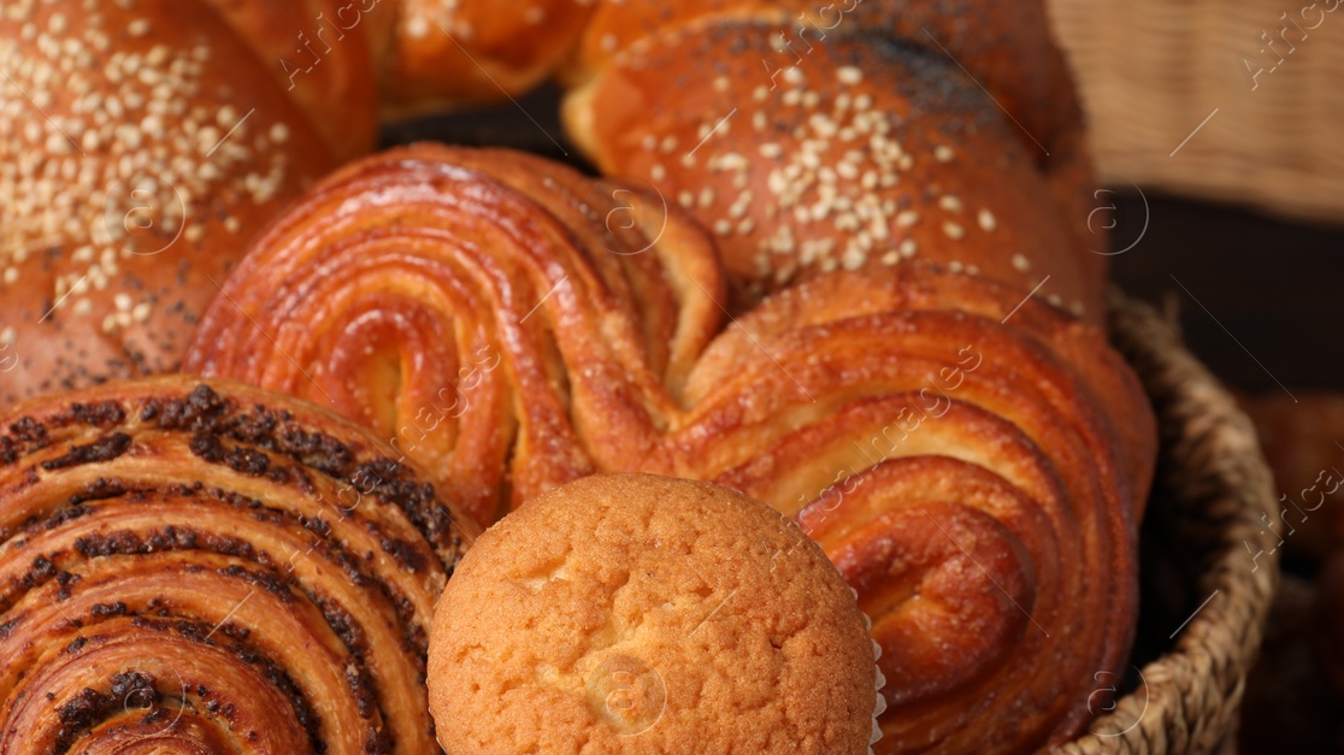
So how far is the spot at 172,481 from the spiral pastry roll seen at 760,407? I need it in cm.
8.2 cm
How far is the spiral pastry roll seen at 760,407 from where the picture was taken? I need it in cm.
38.0 cm
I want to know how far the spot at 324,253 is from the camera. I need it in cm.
39.2 cm
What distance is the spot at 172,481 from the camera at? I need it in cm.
35.4 cm
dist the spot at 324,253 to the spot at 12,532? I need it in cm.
6.5 cm
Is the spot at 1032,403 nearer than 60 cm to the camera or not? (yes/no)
Yes
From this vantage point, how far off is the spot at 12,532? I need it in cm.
35.4 cm
